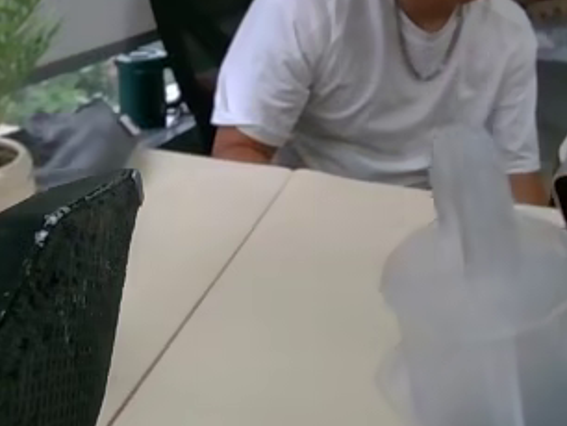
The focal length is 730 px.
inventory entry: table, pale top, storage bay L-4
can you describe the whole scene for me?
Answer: someone in a white t-shirt and a chain necklace is at a pale tabletop with a seam running across it, their head out of frame. a blurry translucent whitish object is up close on the right, and a dark textured object sticks in from the left. behind the table there's a dark green mug-like container, some grey fabric and a few green plants.
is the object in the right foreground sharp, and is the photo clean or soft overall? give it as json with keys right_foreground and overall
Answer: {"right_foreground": "blurry", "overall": "soft"}
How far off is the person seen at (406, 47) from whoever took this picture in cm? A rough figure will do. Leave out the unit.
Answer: 105
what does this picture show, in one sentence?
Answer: it shows a pale table with a person in a white t-shirt on the far side, and a blurry translucent object and a dark textured one in the foreground.
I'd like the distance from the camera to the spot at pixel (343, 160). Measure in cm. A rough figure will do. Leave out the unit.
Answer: 112
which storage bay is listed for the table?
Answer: the table is listed under storage bay L-4.
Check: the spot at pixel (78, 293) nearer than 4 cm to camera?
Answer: no
